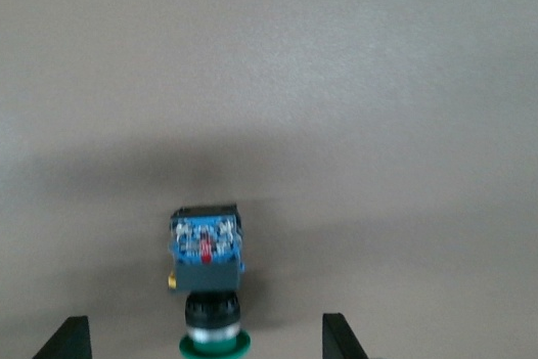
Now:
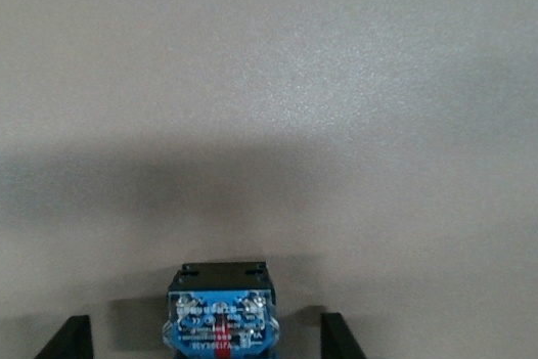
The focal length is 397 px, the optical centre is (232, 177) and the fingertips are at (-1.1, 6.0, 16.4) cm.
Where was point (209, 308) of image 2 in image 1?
[197, 229]
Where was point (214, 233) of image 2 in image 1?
[200, 186]
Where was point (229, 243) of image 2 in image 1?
[211, 192]
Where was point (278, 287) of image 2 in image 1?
[245, 220]
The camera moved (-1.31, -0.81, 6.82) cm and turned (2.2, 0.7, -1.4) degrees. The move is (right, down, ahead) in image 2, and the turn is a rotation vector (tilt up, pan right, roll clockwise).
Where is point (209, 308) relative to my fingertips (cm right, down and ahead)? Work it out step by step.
Match in image 1: (197, 229)
Lens distortion: small
Without the rotation = (197, 229) rotated by (-2.2, -0.7, 1.4) degrees = (190, 244)
Disparity in y = 244 - 308 = -64 px
Pixels from centre = 244 - 177 = 67 px
Depth = (focal length * move down - pixels from centre * move ahead) / disparity = (397 * (-0.81) - 67 * 6.82) / (-64) = (-321.57 - 456.94) / (-64) = -778.51 / (-64) = 12.2 cm
Right of the camera = (x - centre x) * depth / focal length = (209 - 232) * 12.2 / 397 = -0.7 cm
Down from the camera = (y - centre y) * depth / focal length = (308 - 177) * 12.2 / 397 = 4.0 cm
From the fingertips = (right, down, depth) - fingertips = (-0.7, 4.0, 12.2) - (-1.1, 6.0, 16.4) = (0.4, -2.0, -4.2) cm
Would the fingertips close on that exact spot? no
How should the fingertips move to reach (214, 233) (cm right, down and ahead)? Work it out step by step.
Match in image 1: (200, 186)
Lens distortion: small
Without the rotation = (200, 186) rotated by (-2.2, -0.7, 1.4) degrees = (195, 200)
Disparity in y = 200 - 233 = -33 px
Pixels from centre = 200 - 177 = 23 px
Depth = (focal length * move down - pixels from centre * move ahead) / disparity = (397 * (-0.81) - 23 * 6.82) / (-33) = (-321.57 - 156.86) / (-33) = -478.43 / (-33) = 14.5 cm
Right of the camera = (x - centre x) * depth / focal length = (214 - 232) * 14.5 / 397 = -0.7 cm
Down from the camera = (y - centre y) * depth / focal length = (233 - 177) * 14.5 / 397 = 2.0 cm
From the fingertips = (right, down, depth) - fingertips = (-0.7, 2.0, 14.5) - (-1.1, 6.0, 16.4) = (0.4, -4.0, -1.9) cm
Would the fingertips close on that exact spot? no
